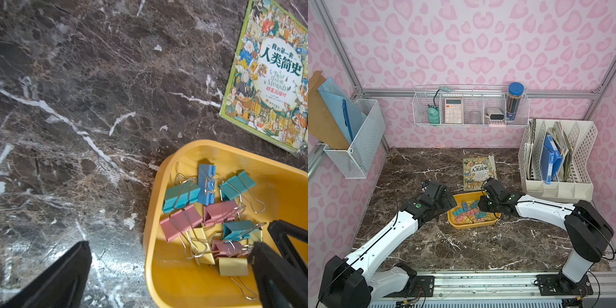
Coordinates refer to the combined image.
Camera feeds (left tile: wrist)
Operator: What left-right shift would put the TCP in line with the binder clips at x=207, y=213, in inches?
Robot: Right: 2 inches.
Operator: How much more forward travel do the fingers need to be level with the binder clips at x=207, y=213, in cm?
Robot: About 12 centimetres.
